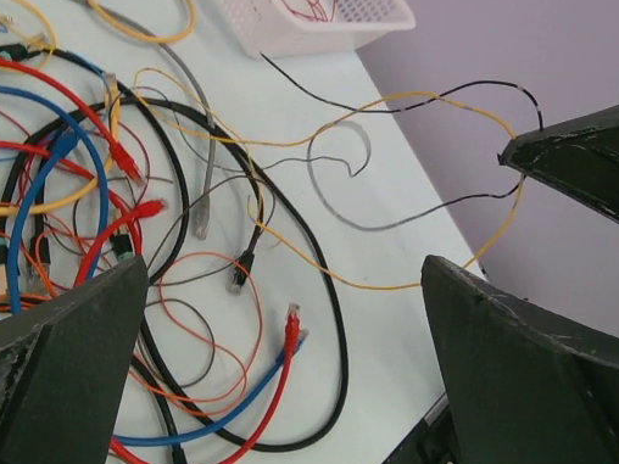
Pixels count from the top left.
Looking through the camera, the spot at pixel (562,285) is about 30.5 inches away.
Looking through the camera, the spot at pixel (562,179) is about 8.9 inches away.
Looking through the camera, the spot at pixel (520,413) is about 3.6 inches away.
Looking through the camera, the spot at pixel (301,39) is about 23.0 inches away.
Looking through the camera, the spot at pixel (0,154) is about 13.9 inches away.
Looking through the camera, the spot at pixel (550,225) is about 30.0 inches away.
